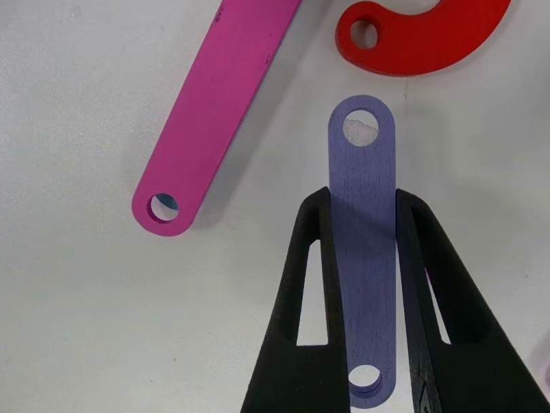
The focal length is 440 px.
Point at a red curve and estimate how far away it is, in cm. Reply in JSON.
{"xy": [429, 37], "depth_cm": 13.8}
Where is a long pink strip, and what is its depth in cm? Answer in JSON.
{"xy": [220, 95], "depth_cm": 13.4}
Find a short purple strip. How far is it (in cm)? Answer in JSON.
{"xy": [361, 254], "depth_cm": 12.7}
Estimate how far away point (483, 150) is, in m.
0.154
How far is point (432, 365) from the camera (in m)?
0.076
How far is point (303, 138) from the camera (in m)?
0.148
